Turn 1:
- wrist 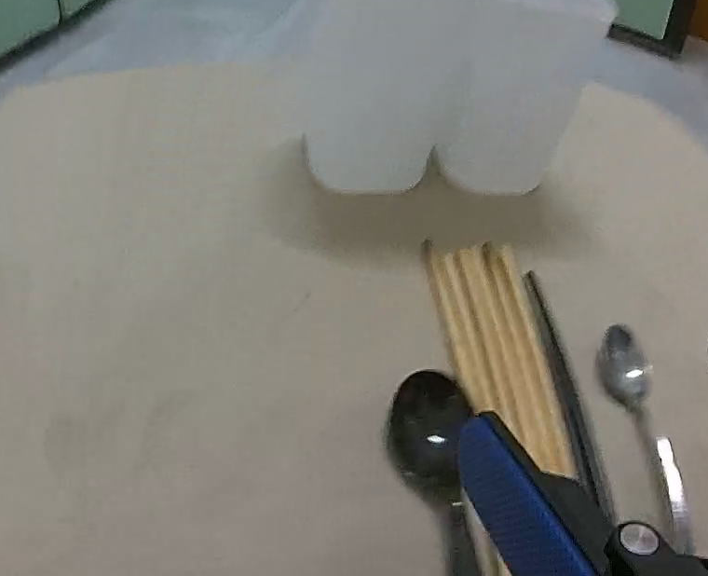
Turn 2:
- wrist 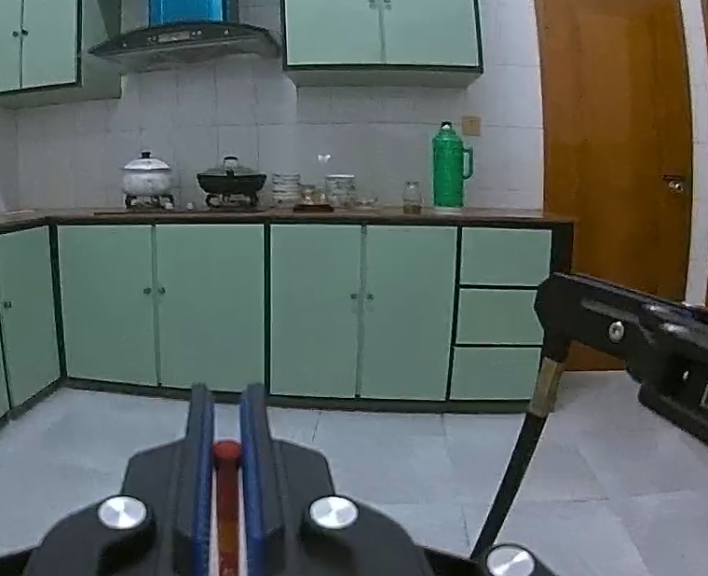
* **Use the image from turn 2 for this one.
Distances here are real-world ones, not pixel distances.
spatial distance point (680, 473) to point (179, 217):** 211.2 cm
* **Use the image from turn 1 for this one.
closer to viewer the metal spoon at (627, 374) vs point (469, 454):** Point (469, 454)
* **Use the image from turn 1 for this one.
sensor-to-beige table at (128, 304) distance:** 23.5 cm
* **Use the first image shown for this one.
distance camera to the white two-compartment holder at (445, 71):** 25.3 cm
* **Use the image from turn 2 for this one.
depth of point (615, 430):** 207.8 cm
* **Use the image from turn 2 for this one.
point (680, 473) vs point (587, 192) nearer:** Point (680, 473)
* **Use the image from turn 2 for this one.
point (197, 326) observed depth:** 222.7 cm
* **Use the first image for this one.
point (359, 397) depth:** 22.0 cm
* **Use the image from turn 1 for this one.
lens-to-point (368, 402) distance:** 21.9 cm
